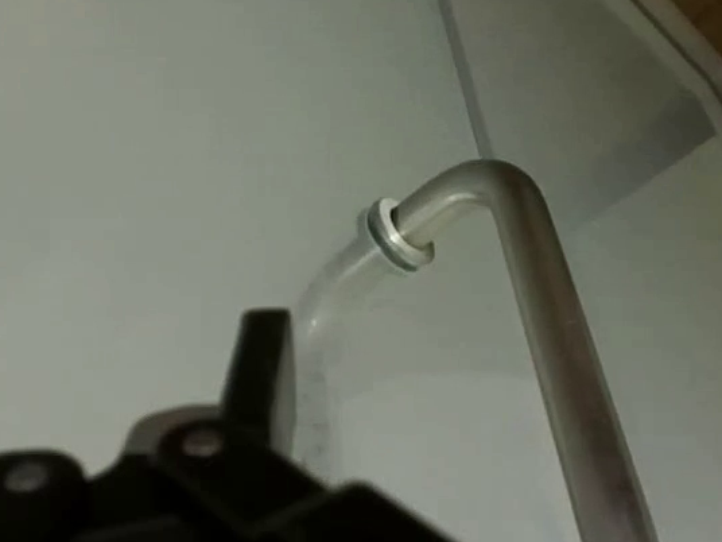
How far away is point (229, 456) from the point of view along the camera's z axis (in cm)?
11.5

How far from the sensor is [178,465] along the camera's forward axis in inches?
4.44

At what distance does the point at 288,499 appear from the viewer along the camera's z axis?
10.4cm

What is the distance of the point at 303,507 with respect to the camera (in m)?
0.098

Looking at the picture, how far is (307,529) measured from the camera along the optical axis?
0.094 metres

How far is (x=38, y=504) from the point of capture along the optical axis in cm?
10.5

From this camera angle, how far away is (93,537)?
0.111m

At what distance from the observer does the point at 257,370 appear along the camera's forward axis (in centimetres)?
13.8

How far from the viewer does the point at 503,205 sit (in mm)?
326
